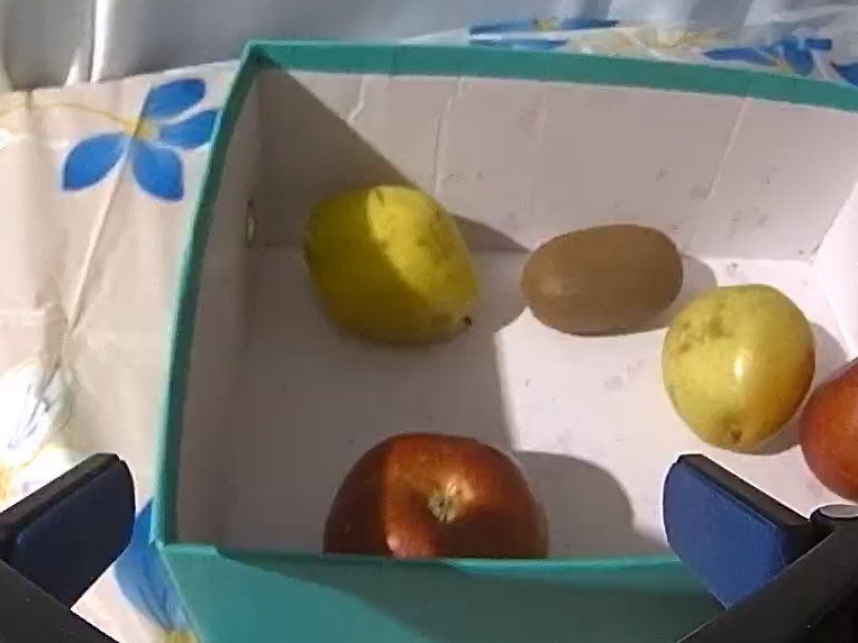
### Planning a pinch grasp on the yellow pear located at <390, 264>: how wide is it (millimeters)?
That'd be about 60 millimeters.

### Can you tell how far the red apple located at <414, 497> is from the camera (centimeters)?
It's about 23.8 centimeters away.

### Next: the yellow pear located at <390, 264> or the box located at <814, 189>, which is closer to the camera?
The nearer one is the yellow pear.

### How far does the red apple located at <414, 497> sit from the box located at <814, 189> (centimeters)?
Straight line: 25.6 centimeters.

